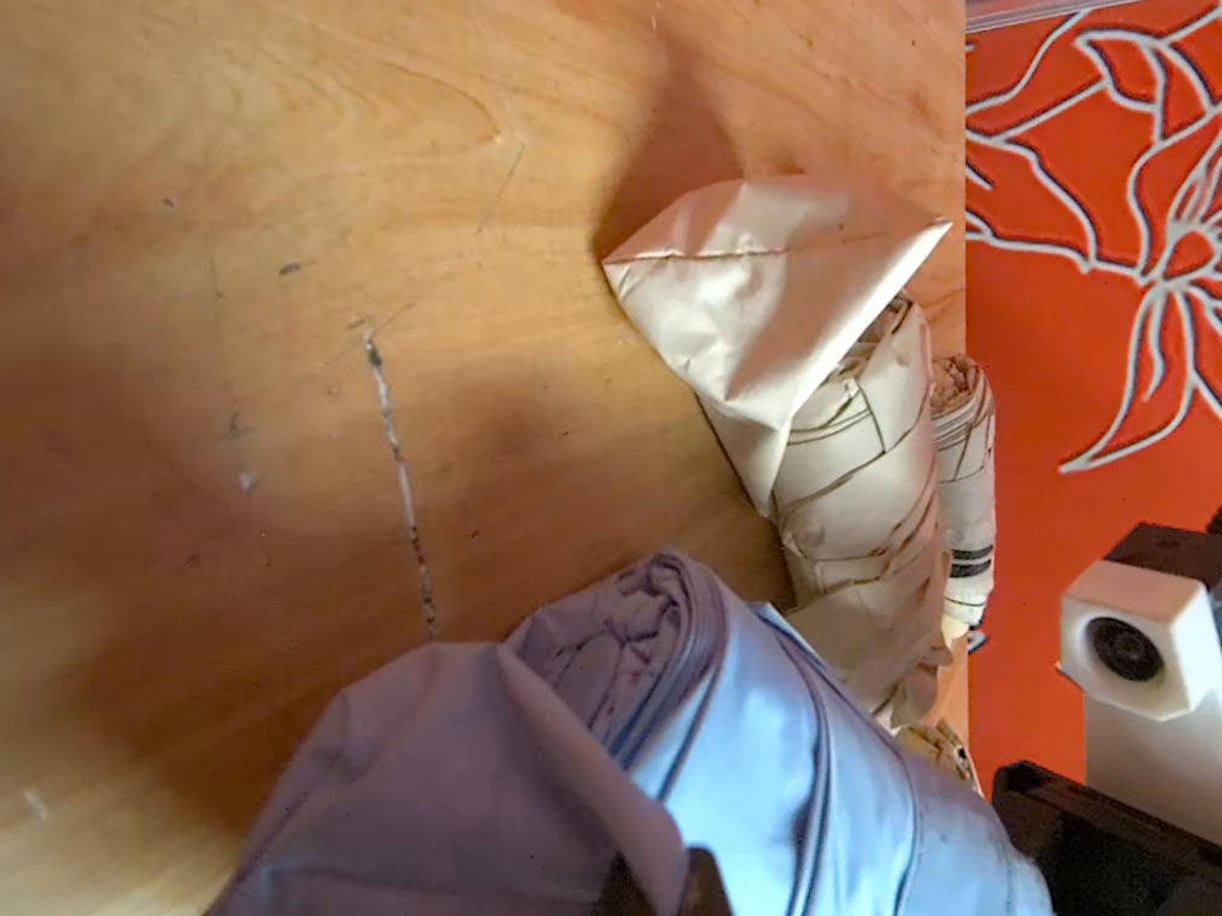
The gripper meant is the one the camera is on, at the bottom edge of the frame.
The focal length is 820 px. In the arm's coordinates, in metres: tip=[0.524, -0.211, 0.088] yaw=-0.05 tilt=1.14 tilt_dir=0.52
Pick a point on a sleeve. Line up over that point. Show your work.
Sleeve: at (419, 856)
Going straight down, the gripper lands at: (296, 785)
Error right in the picture ≈ -0.015 m, after correcting for the viewing angle (in raw pixels, the point is right of the landing spot)
Error up in the picture ≈ 0.004 m
Picture right, in the arm's axes = (cos(yaw), sin(yaw)) = (cos(-0.05), sin(-0.05)) = (0.999, -0.050)
Picture up, in the arm's axes = (-sin(yaw), cos(yaw)) = (0.050, 0.999)
Move = error right × picture right + error up × picture up = -0.015 × (0.999, -0.050) + 0.004 × (0.050, 0.999) = (-0.015, 0.005) m
Target = tip + move = (0.524, -0.211) + (-0.015, 0.005) = (0.509, -0.206) m
Length of the move = √((-0.015)² + 0.005²) = 0.016 m
Lined up before moving (within 0.02 m)? 0.016 < 0.02, so yes
